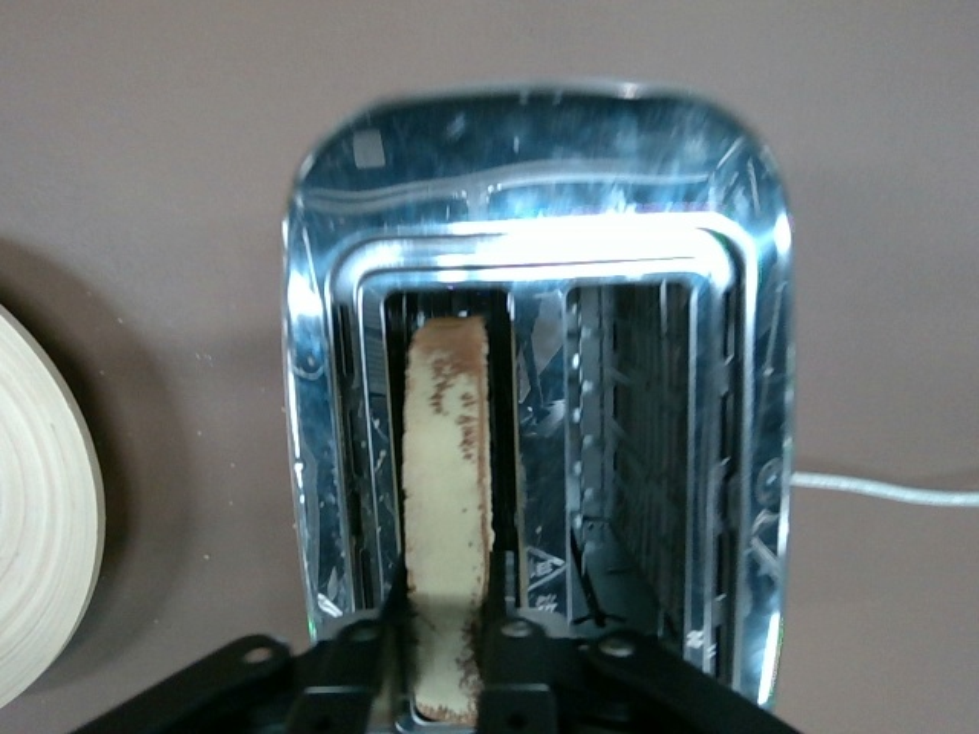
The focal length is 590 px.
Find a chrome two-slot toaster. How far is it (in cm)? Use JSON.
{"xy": [606, 220], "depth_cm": 16.3}
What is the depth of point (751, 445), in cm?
17.9
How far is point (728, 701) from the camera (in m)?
0.094
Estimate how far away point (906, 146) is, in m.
0.335
